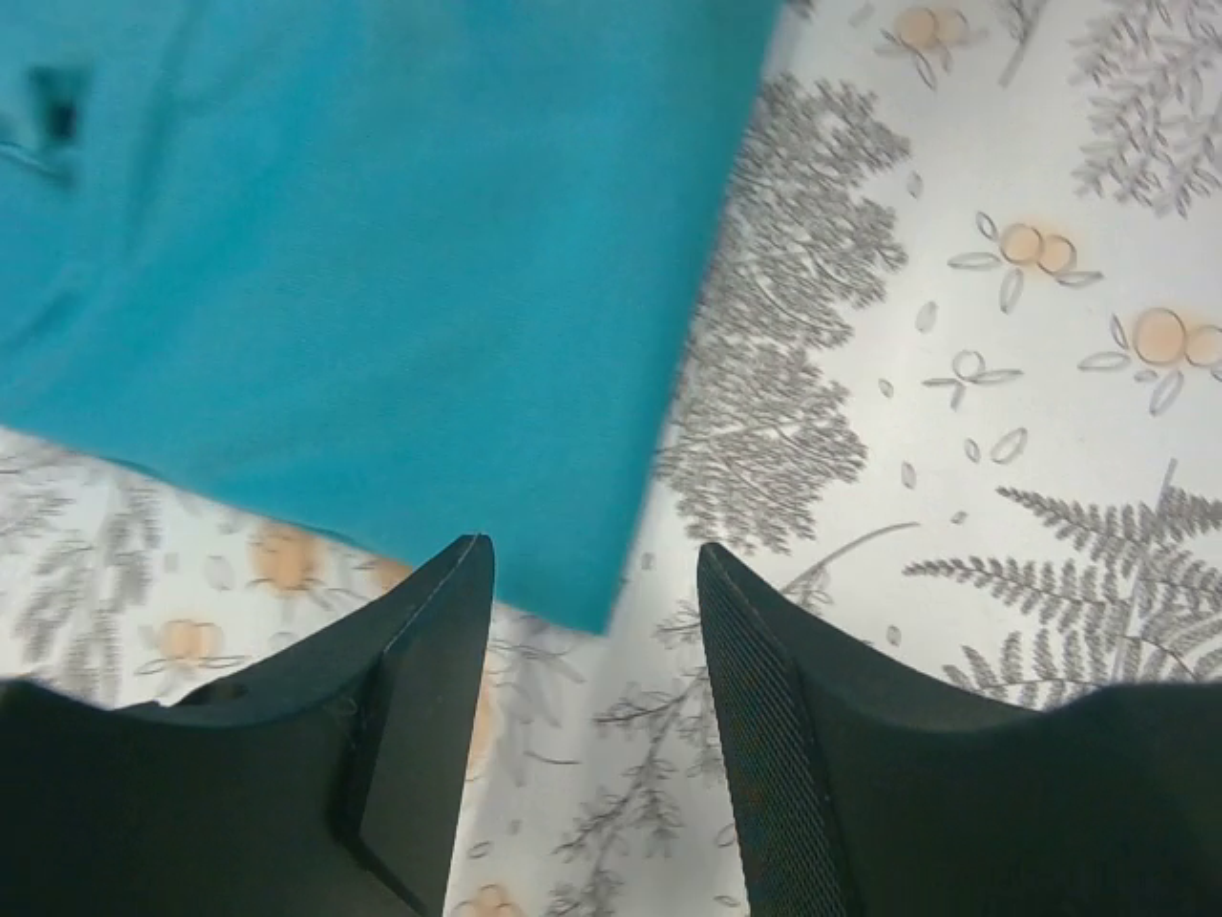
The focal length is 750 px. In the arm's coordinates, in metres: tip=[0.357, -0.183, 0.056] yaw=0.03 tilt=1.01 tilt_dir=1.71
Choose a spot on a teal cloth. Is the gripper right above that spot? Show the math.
Teal cloth: pixel (354, 268)
Where the gripper would land: (615, 557)
Gap right in the image ≈ -0.069 m
Gap up in the image ≈ 0.075 m
Image right, in the arm's axes = (cos(yaw), sin(yaw)) = (cos(0.03), sin(0.03)) = (1.000, 0.030)
Image up, in the arm's axes = (-sin(yaw), cos(yaw)) = (-0.030, 1.000)
Move = gap right × image right + gap up × image up = -0.069 × (1.000, 0.030) + 0.075 × (-0.030, 1.000) = (-0.071, 0.073) m
Target = tip + move = (0.357, -0.183) + (-0.071, 0.073) = (0.286, -0.110) m
Length of the move = √((-0.071)² + 0.073²) = 0.102 m
Lined up (within 0.02 m)? 0.102 ≥ 0.02, so no
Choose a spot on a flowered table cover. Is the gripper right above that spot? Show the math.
Flowered table cover: pixel (948, 400)
Where the gripper would land: (615, 557)
Gap right in the image ≈ 0.078 m
Gap up in the image ≈ 0.037 m
Image right, in the arm's axes = (cos(yaw), sin(yaw)) = (cos(0.03), sin(0.03)) = (1.000, 0.030)
Image up, in the arm's axes = (-sin(yaw), cos(yaw)) = (-0.030, 1.000)
Move = gap right × image right + gap up × image up = 0.078 × (1.000, 0.030) + 0.037 × (-0.030, 1.000) = (0.077, 0.039) m
Target = tip + move = (0.357, -0.183) + (0.077, 0.039) = (0.434, -0.144) m
Length of the move = √(0.077² + 0.039²) = 0.086 m
Lined up (within 0.02 m)? 0.086 ≥ 0.02, so no
